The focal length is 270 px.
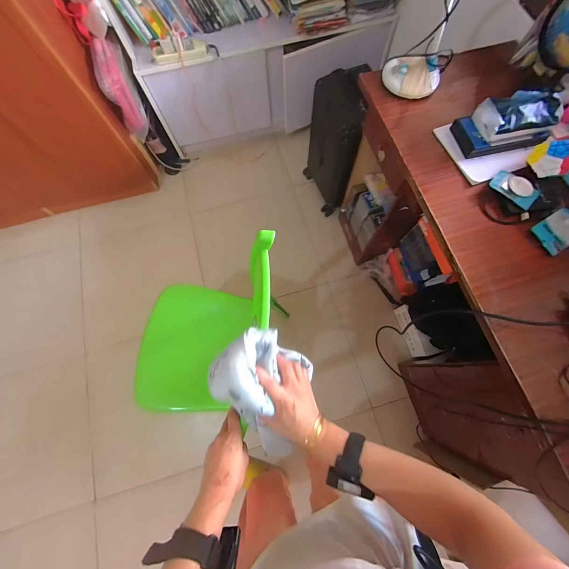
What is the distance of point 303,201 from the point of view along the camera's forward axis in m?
1.52

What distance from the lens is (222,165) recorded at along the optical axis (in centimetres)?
165.5

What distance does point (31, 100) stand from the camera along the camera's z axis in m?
1.04

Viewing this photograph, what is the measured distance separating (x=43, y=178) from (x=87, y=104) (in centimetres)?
60.5

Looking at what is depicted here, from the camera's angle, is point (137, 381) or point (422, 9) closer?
point (137, 381)

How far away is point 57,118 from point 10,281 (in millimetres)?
912

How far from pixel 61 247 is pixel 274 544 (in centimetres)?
173.5

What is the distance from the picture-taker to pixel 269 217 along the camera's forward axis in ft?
5.01

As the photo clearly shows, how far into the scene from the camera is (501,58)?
28.33 inches

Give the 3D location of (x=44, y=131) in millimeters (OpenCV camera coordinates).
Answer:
(-1031, -661, 1176)

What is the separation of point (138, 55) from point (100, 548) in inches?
80.40

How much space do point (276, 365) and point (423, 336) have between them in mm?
951

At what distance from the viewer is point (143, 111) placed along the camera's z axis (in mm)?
1285

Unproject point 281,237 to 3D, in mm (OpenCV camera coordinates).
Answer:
(-15, -259, 1482)

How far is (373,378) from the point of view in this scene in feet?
4.14

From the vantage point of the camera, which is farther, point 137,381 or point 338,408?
point 338,408

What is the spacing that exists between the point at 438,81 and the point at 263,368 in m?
0.85

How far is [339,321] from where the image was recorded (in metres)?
1.35

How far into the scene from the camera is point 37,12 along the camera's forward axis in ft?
2.82

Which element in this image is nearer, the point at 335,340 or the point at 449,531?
the point at 449,531

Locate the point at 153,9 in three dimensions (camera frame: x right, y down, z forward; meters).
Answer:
(-0.534, -1.130, 1.092)

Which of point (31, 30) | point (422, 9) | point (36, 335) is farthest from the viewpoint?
point (36, 335)

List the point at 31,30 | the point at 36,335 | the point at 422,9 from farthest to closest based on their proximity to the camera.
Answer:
1. the point at 36,335
2. the point at 422,9
3. the point at 31,30
